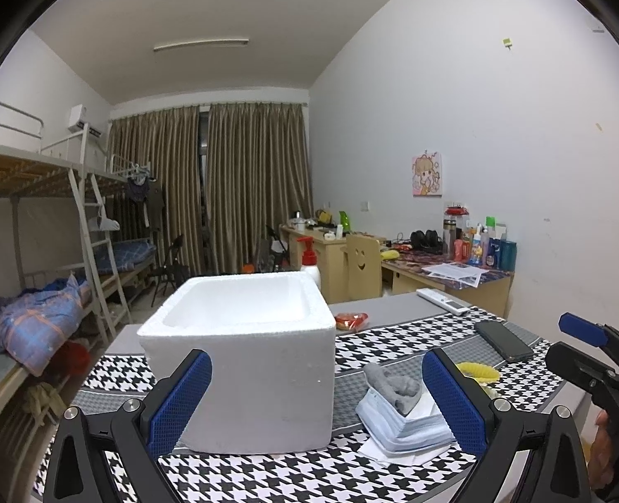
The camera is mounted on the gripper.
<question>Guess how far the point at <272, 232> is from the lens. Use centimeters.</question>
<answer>336.9</answer>
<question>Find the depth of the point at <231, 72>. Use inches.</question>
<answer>116.4</answer>
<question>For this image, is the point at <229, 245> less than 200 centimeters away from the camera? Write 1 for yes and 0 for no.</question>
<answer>0</answer>
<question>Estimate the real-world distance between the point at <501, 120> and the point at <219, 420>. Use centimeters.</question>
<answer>159.5</answer>
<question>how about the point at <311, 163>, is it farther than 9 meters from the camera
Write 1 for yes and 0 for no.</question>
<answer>0</answer>
